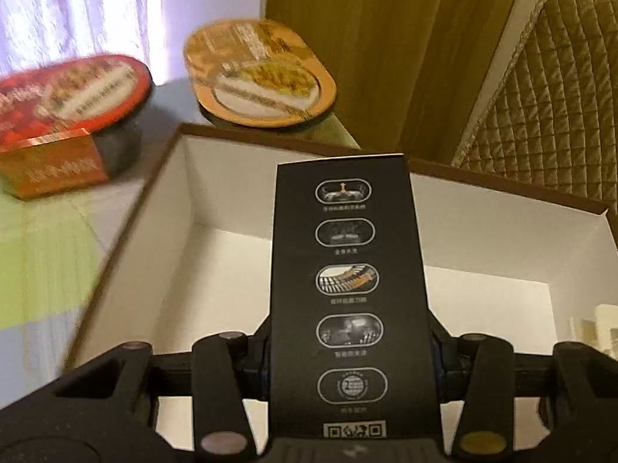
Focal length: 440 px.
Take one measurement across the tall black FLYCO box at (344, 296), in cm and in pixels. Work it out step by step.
Real size ≈ 4.0 cm
Edges: (271, 296), (425, 296)
Size in the image = 425 − 271 = 154 px
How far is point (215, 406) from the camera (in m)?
0.071
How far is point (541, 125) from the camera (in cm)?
71.6
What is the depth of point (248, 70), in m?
0.397
